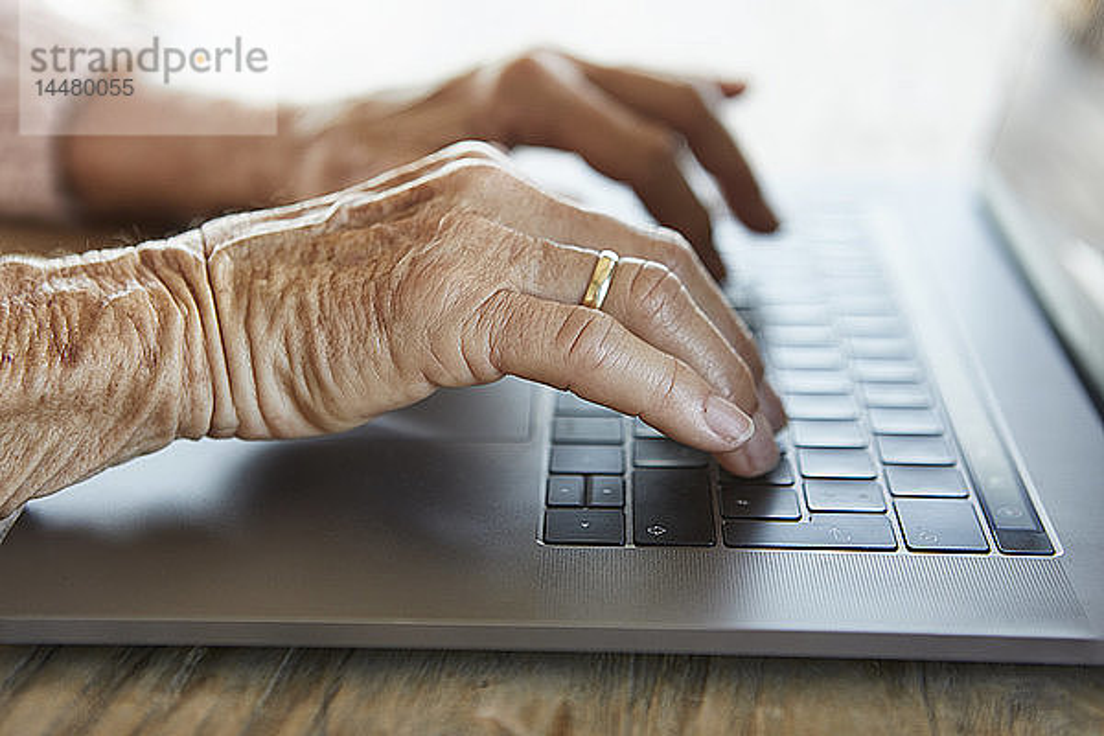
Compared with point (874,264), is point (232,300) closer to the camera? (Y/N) Y
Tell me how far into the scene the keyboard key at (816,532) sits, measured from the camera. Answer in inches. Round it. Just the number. 16
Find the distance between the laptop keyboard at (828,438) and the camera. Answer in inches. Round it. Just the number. 17
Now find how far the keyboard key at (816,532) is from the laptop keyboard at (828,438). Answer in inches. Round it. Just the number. 2
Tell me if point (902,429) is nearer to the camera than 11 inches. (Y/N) N
